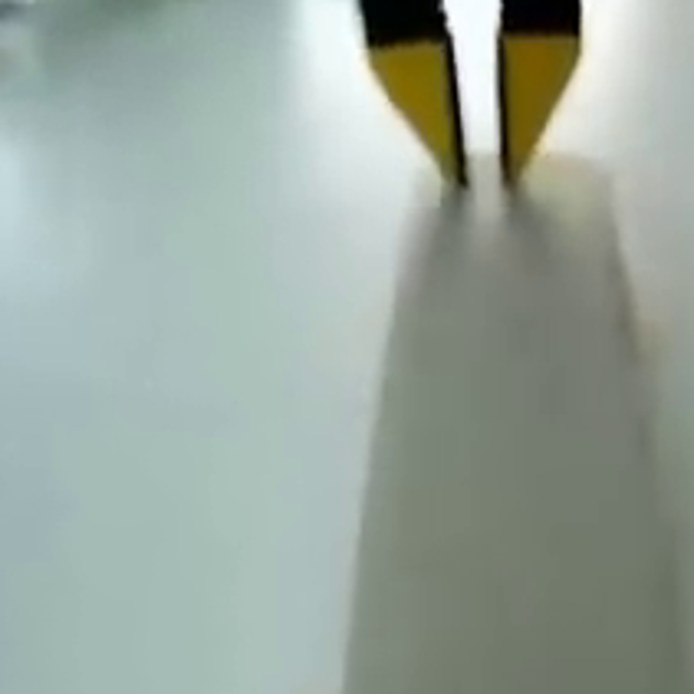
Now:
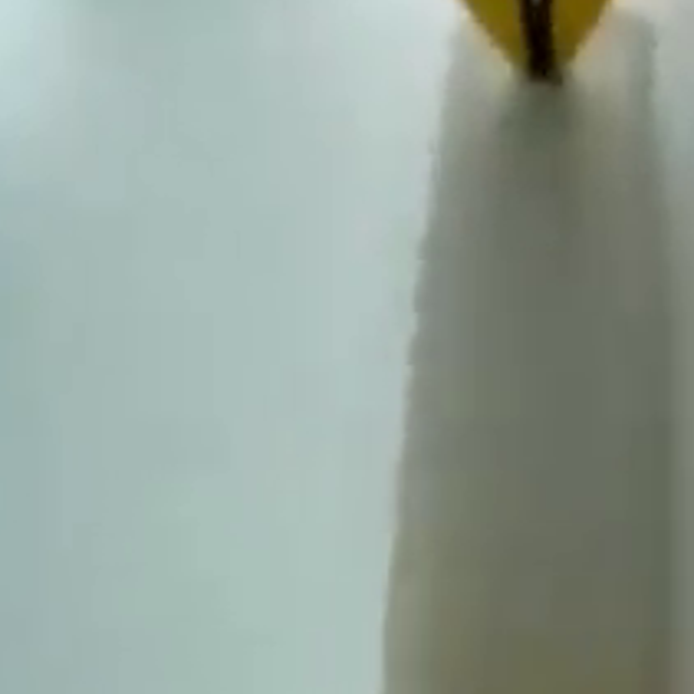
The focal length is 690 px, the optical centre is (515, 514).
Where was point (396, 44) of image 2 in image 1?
[360, 204]
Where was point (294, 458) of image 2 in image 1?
[244, 611]
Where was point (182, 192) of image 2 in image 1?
[144, 341]
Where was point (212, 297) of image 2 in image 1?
[166, 444]
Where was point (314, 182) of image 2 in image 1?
[275, 333]
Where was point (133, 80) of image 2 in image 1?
[105, 234]
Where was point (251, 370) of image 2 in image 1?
[202, 517]
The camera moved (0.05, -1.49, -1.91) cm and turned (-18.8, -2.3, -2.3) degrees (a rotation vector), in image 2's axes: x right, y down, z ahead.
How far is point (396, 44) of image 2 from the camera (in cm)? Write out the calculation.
Match in image 1: (360, 204)
Lens distortion: too large to triangulate
Depth by eye ≈ 19.5 cm
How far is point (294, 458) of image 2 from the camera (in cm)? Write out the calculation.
Match in image 1: (244, 611)
Lens distortion: too large to triangulate
Depth by eye ≈ 16.4 cm
